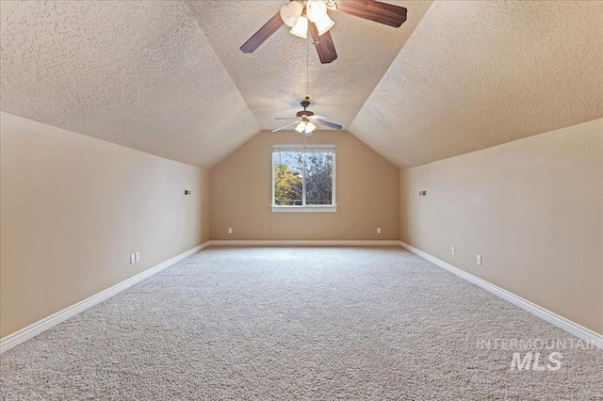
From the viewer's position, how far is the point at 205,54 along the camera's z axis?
8.70 ft

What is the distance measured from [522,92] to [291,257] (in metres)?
3.86

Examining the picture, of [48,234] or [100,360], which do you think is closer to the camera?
[100,360]

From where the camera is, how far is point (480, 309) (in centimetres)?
267

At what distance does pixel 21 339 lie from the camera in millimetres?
2074

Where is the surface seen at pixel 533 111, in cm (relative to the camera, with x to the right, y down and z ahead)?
(198, -76, 233)

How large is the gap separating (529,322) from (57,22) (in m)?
4.14

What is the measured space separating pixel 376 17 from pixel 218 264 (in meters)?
3.94

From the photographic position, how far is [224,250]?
552cm

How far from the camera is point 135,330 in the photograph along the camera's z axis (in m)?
2.27

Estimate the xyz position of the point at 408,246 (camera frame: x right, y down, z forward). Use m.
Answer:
(2.20, 0.94, 5.61)

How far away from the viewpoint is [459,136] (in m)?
3.40

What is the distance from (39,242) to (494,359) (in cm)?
359

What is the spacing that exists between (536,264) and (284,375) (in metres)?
2.51

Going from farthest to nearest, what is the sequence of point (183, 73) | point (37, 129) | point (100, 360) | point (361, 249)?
point (361, 249) → point (183, 73) → point (37, 129) → point (100, 360)

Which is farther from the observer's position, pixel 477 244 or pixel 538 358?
pixel 477 244

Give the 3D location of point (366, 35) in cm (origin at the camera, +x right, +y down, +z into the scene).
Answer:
(59, -149, 246)

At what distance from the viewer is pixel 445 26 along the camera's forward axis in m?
2.13

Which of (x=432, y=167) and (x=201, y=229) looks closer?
(x=432, y=167)

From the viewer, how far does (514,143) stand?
283 cm

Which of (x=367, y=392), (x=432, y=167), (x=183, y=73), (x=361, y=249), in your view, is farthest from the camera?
(x=361, y=249)

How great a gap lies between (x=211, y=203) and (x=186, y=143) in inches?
83.6

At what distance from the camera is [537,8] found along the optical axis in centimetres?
162
